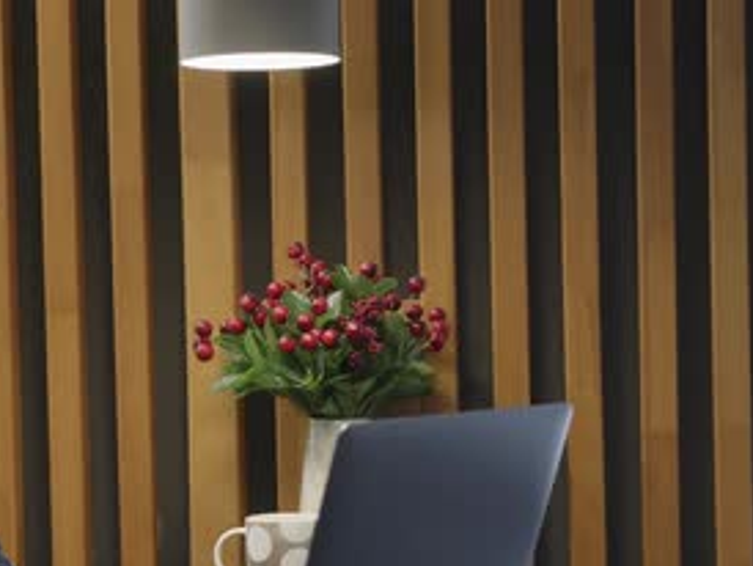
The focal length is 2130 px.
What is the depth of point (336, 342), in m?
2.90
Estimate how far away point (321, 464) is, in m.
2.88
